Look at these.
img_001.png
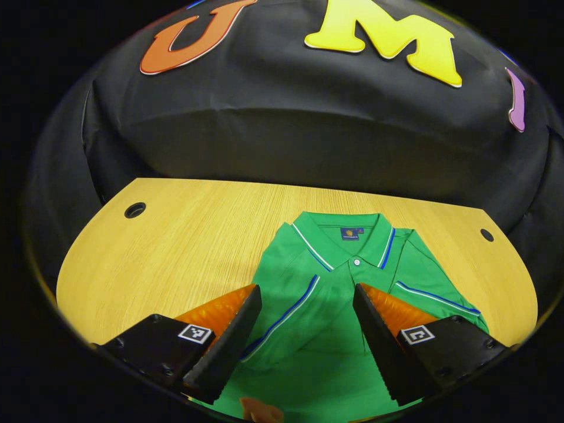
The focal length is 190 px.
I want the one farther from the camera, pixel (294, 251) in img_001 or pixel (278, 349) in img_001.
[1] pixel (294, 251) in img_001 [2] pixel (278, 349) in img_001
1
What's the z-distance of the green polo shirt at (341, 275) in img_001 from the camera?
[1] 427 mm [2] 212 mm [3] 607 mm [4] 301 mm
2
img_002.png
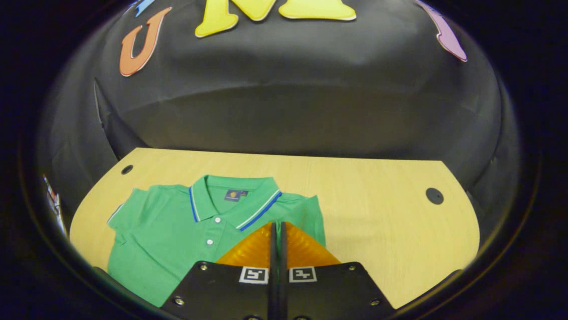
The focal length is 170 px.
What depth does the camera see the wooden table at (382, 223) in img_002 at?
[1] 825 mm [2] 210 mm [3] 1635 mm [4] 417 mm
2
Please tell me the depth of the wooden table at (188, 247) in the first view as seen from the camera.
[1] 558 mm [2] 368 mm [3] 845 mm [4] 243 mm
4
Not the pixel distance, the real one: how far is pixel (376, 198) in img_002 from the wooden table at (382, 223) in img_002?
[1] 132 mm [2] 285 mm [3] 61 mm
3
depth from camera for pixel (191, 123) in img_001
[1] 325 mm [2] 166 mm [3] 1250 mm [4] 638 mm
1
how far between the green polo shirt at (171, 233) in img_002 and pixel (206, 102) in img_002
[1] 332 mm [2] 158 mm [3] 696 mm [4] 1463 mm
1
